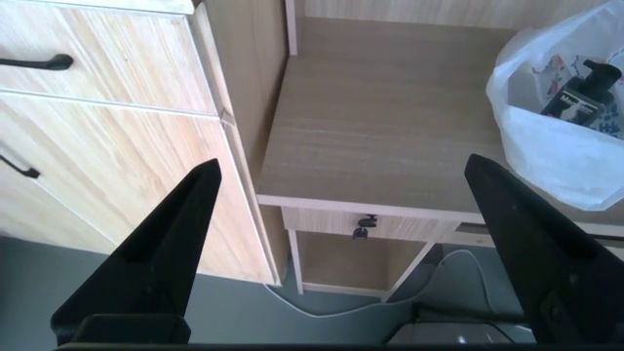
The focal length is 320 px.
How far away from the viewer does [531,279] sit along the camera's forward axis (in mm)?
92

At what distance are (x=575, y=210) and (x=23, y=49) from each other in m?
0.733

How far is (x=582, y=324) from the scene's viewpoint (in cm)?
7.5

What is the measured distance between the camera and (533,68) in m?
0.600

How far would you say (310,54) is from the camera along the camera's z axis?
2.143ft

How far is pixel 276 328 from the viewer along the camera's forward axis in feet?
3.387

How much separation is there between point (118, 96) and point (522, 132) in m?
0.518

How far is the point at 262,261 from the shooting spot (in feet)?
2.821

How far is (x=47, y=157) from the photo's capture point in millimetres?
561

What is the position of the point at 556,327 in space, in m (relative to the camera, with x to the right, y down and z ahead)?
(0.062, 0.037, 0.083)

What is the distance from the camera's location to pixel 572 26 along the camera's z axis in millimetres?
492

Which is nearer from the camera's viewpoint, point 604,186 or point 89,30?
point 89,30

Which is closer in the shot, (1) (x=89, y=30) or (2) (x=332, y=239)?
(1) (x=89, y=30)

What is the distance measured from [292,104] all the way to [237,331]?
0.795m

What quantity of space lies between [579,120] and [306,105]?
0.416 metres

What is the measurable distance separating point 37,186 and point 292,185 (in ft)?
2.003

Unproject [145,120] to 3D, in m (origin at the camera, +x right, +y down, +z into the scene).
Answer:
(-0.225, -0.082, 0.428)

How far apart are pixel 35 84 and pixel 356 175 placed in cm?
44.2

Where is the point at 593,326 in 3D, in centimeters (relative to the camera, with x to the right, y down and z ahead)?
(6.3, 3.2, 7.3)

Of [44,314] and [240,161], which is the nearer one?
[240,161]

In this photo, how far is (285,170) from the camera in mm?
493

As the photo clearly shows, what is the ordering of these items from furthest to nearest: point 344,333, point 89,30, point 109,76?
point 344,333, point 109,76, point 89,30

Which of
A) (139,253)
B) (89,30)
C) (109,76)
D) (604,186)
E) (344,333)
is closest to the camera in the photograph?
(139,253)
